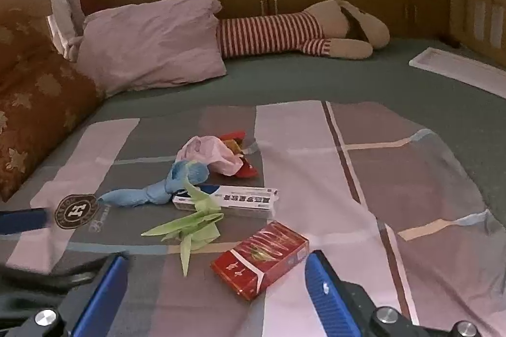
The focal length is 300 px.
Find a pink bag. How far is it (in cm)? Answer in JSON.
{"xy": [211, 154], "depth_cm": 38.8}
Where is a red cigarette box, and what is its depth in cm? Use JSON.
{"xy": [261, 258], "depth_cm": 29.6}
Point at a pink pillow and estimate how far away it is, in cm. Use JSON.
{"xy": [150, 44], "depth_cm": 85.9}
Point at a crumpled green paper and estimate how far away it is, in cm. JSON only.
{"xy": [191, 228], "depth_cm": 36.7}
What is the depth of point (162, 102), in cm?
75.1
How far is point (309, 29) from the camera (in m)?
0.948
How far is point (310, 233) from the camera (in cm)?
34.3
